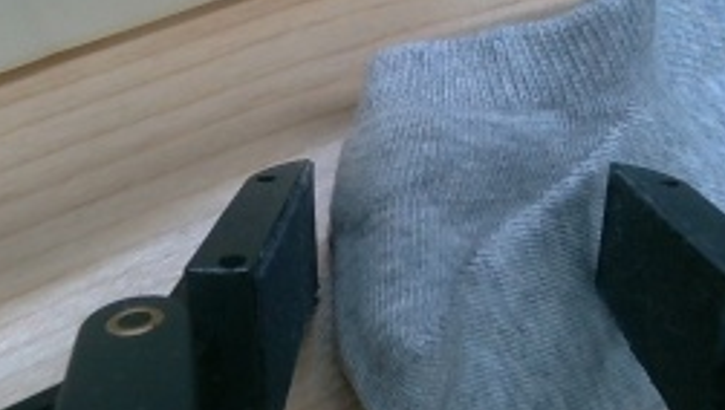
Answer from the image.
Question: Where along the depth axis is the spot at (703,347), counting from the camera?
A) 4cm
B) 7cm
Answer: B)

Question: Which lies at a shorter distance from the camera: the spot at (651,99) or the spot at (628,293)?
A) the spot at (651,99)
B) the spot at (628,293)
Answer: B)

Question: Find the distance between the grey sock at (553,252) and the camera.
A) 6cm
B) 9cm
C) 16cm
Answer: B)

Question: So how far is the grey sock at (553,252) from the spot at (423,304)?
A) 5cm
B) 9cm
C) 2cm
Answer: C)

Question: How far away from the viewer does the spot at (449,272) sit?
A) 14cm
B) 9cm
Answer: B)

